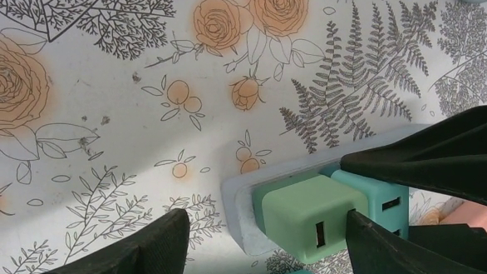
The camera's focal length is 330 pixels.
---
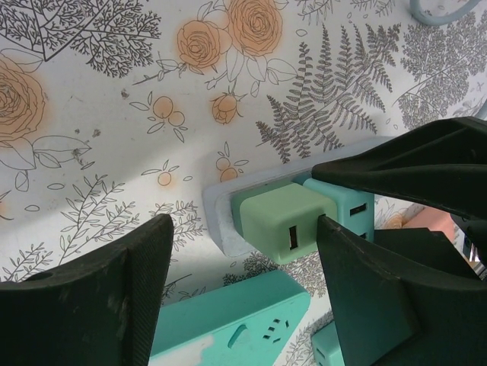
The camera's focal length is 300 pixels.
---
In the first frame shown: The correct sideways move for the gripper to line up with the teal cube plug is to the right.
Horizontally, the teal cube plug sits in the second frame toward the right.
